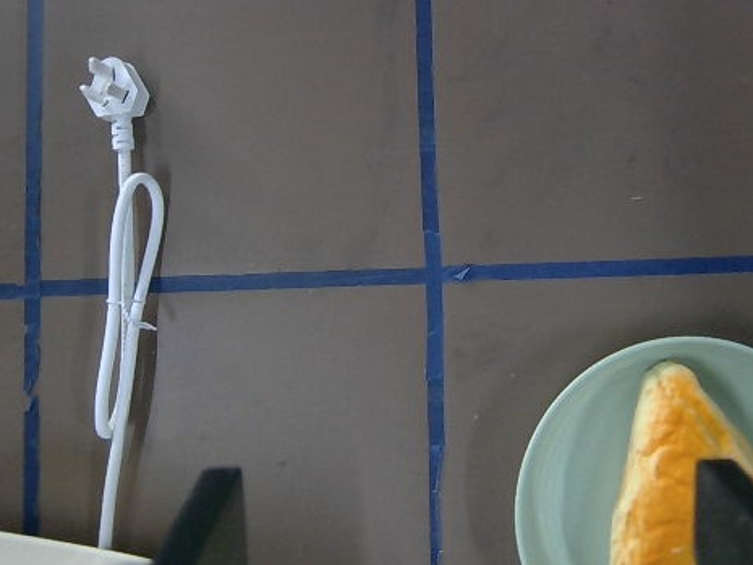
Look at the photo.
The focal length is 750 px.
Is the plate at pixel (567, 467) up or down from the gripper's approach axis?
down
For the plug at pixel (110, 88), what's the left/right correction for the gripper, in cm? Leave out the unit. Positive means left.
+18.8
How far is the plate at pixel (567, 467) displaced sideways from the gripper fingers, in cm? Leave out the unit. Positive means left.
-8.0
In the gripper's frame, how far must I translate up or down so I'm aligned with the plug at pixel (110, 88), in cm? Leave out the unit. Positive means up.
+10.3
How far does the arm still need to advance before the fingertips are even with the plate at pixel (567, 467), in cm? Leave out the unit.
27.1
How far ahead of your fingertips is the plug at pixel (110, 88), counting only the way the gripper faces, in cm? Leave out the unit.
29.1
